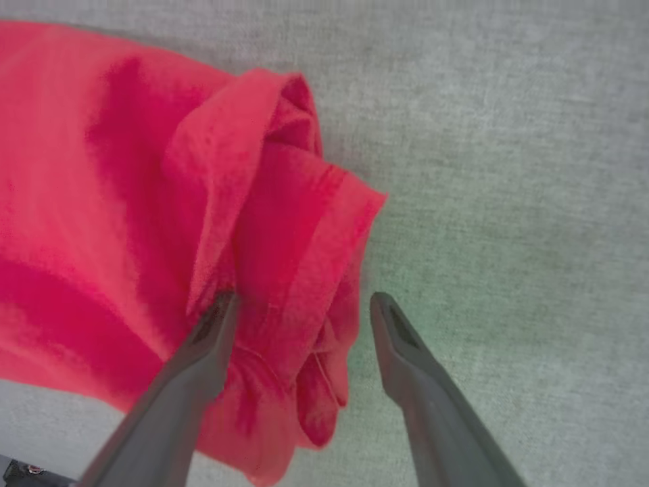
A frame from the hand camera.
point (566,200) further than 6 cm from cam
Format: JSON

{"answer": true}

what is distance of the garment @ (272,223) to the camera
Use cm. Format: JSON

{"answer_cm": 9.4}

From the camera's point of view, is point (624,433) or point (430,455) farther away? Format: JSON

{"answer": "point (624,433)"}

